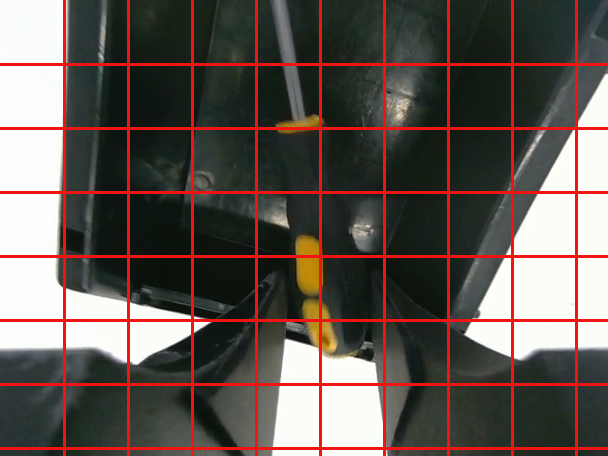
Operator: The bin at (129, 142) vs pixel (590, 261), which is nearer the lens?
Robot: The bin at (129, 142) is in front.
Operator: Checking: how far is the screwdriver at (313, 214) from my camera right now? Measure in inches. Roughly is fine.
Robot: 5 inches, roughly.
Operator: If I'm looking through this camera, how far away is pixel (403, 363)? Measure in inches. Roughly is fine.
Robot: 3 inches or so.
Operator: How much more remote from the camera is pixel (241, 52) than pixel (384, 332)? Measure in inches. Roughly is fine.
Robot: Roughly 2 inches farther from the camera.
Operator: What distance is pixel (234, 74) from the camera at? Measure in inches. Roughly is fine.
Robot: 7 inches.
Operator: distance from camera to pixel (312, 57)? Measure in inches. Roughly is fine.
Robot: Roughly 6 inches.
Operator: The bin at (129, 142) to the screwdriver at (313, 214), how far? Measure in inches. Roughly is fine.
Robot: I get 2 inches.
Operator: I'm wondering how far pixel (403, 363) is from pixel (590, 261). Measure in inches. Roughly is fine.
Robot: Close to 7 inches.
